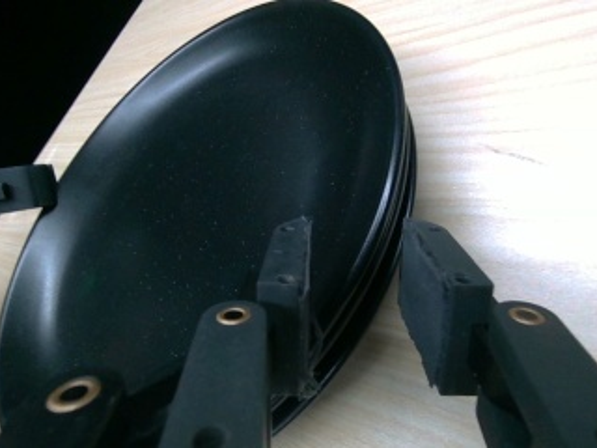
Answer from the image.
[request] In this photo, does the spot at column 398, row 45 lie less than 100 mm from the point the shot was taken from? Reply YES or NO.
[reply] NO.
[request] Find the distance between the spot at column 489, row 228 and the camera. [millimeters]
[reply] 139
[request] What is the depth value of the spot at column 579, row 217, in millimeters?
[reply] 124
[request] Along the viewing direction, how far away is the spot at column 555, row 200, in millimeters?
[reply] 131
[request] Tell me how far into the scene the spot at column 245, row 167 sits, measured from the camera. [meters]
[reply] 0.210
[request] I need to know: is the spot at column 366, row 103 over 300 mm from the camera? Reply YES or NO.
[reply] NO.
